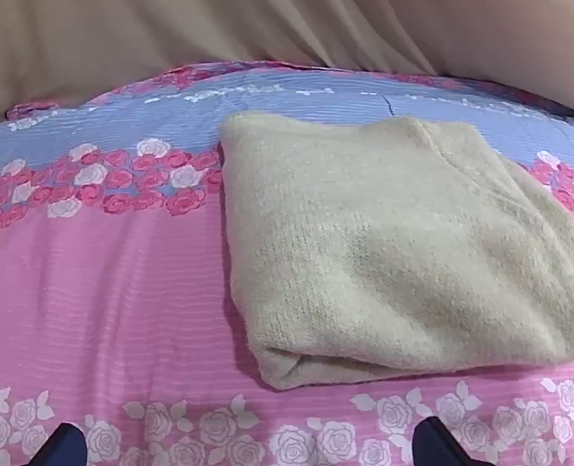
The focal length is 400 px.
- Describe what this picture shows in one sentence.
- A folded beige knitted item lies on a pink and blue sheet with a rose pattern, with plain tan fabric behind it.
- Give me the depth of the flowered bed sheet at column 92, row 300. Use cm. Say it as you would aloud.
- Twenty-seven centimetres
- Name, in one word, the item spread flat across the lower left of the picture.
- Sheet
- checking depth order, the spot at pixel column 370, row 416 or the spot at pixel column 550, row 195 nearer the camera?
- The spot at pixel column 370, row 416
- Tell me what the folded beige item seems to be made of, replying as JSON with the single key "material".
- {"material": "knitted fabric"}
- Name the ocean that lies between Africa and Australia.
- The Indian Ocean
